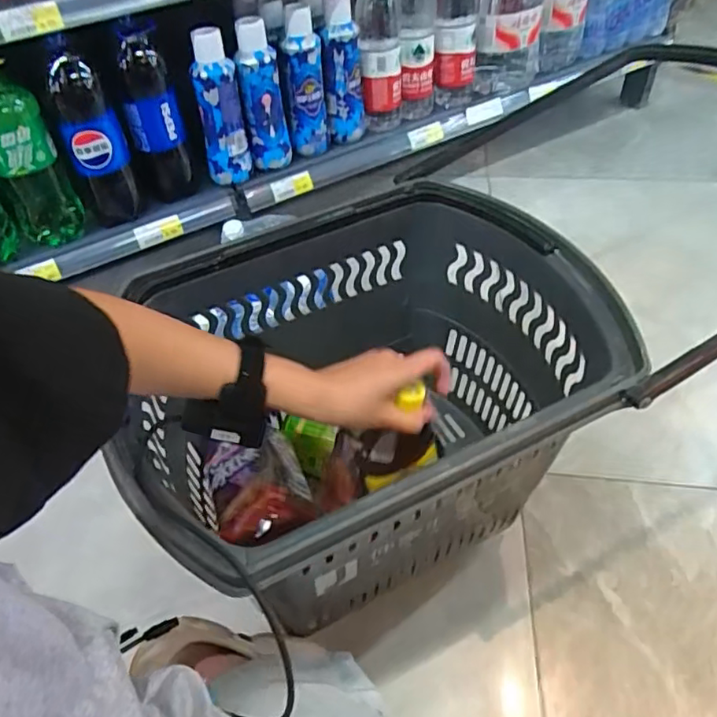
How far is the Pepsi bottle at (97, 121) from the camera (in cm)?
99.0
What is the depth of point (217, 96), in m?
1.026
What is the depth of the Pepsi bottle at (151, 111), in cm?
103.4
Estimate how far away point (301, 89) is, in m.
1.111
